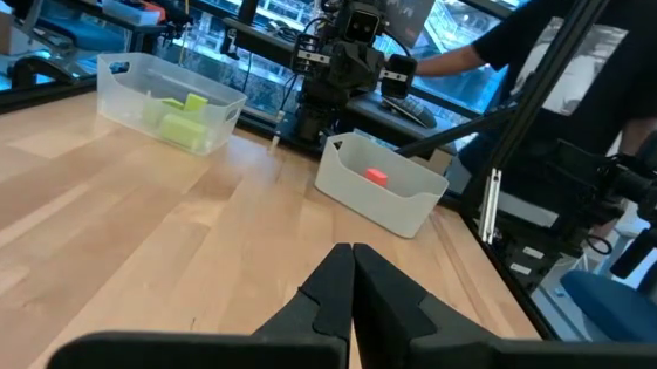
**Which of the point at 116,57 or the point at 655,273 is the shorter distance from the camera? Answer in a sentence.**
The point at 116,57 is closer to the camera.

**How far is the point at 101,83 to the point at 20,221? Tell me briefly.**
Looks like 30.6 cm.

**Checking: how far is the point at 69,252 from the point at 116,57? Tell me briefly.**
Around 40.4 cm, point to point.

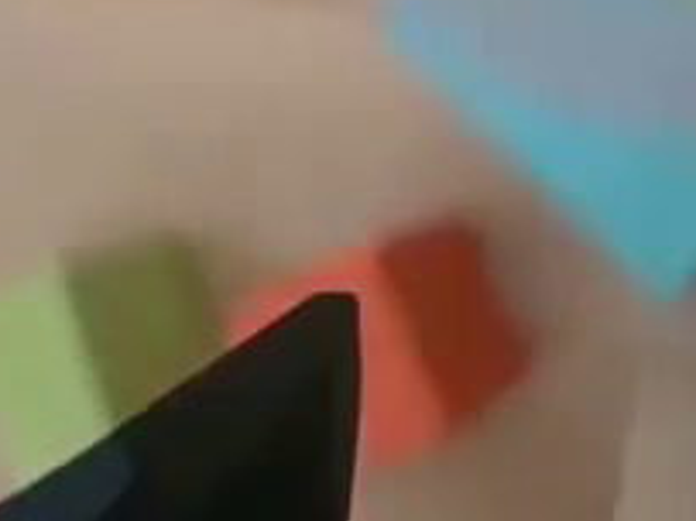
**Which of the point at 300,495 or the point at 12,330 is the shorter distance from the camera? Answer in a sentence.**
The point at 300,495 is closer to the camera.

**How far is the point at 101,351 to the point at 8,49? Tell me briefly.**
Looks like 7.6 cm.

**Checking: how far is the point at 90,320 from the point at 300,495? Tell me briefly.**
Around 11.1 cm, point to point.

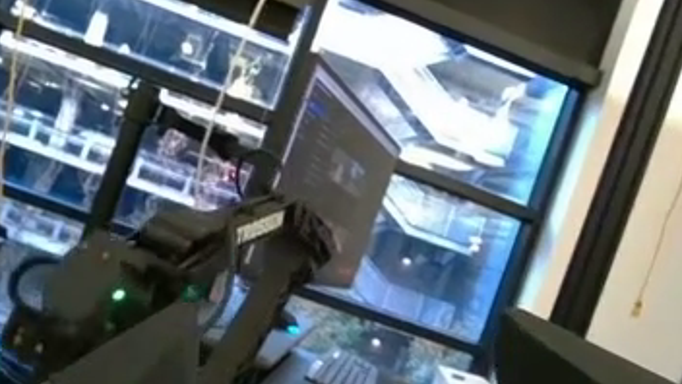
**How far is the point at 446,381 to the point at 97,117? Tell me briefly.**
Looks like 243.2 cm.

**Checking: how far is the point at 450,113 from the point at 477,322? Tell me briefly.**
Around 125.1 cm, point to point.

